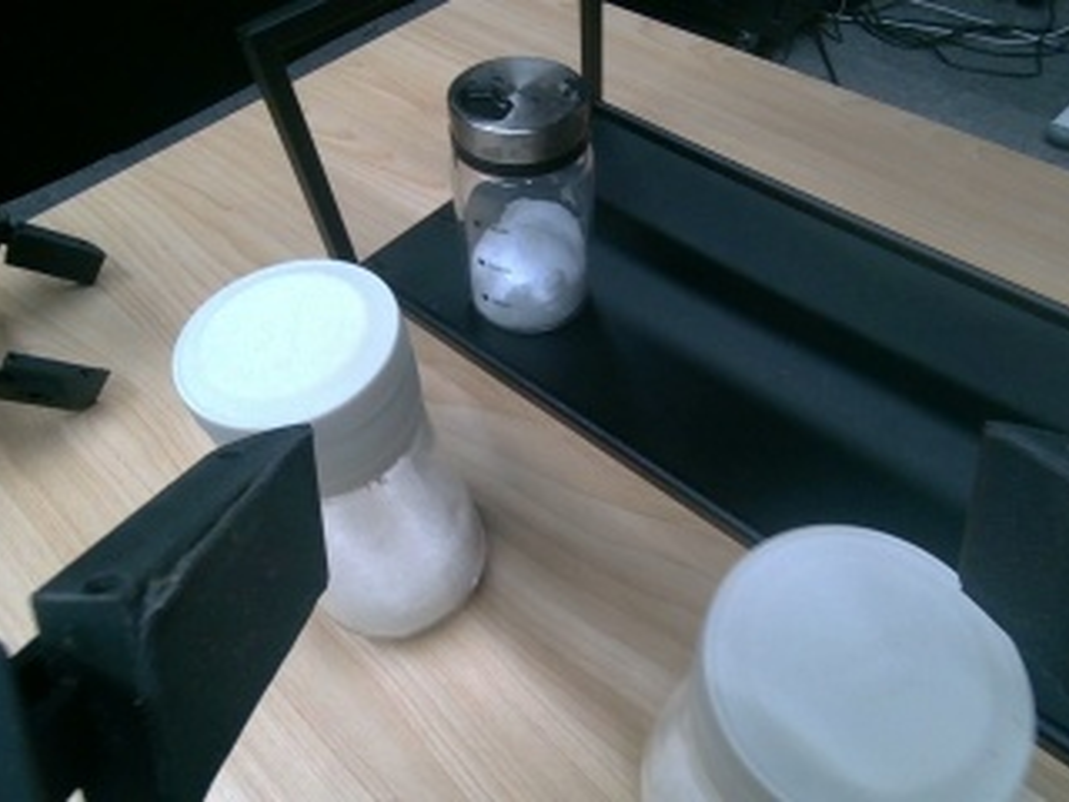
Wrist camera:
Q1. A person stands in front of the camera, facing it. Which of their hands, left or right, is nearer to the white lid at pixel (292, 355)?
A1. Right

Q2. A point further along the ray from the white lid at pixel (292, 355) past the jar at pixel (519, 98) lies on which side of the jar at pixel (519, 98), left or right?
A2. Right

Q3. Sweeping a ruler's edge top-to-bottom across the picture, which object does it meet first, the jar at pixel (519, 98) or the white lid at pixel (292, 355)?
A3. The jar

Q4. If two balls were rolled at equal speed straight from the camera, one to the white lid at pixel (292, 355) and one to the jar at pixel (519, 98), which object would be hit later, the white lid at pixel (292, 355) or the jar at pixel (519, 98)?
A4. The jar

